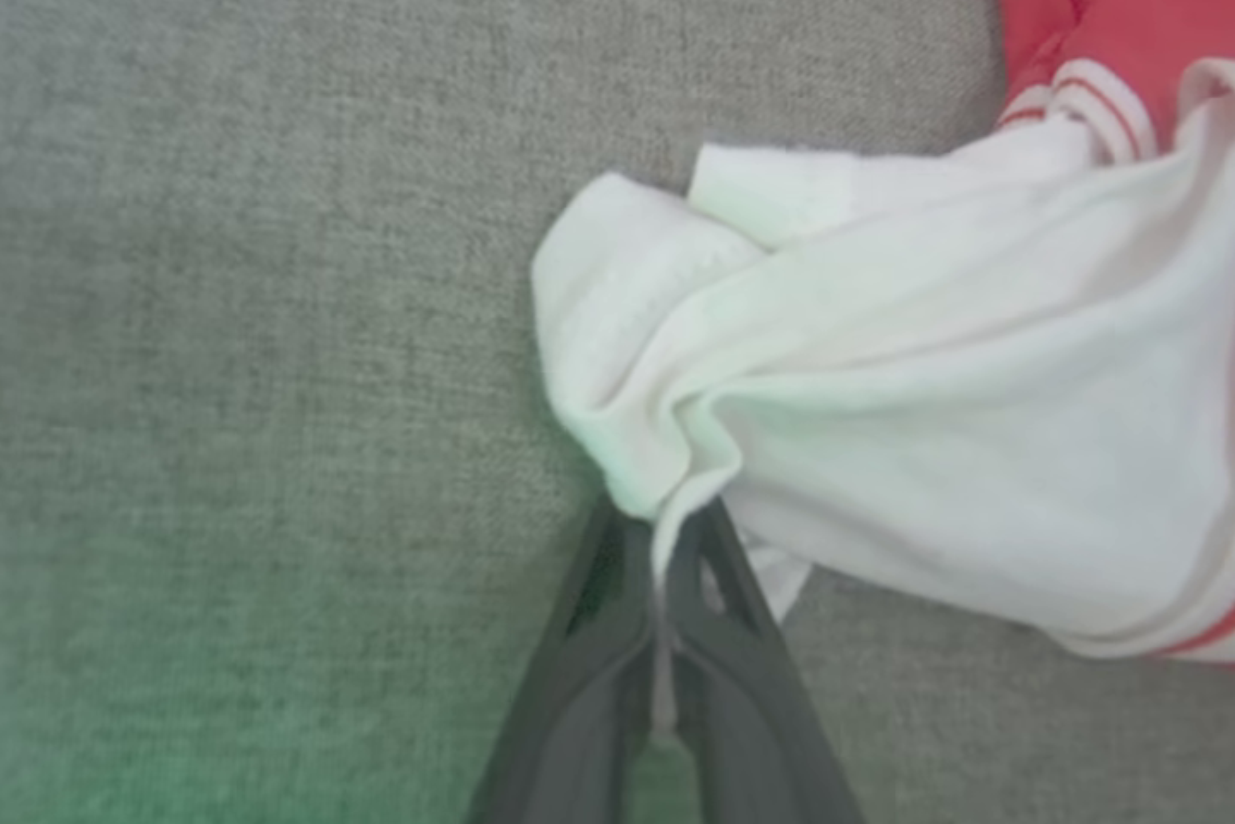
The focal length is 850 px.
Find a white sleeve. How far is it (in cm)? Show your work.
Location: (901, 349)
Endpoints: (889, 158), (926, 594)
Apparent size = sqrt((926 - 889)**2 + (594 - 158)**2) = 438 px
True size ~ 4.9 cm
Depth = focal length * true size / apparent size = 850 * 4.9 / 438 = 9.5 cm
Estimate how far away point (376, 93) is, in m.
0.099
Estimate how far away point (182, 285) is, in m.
0.087
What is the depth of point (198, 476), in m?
0.083
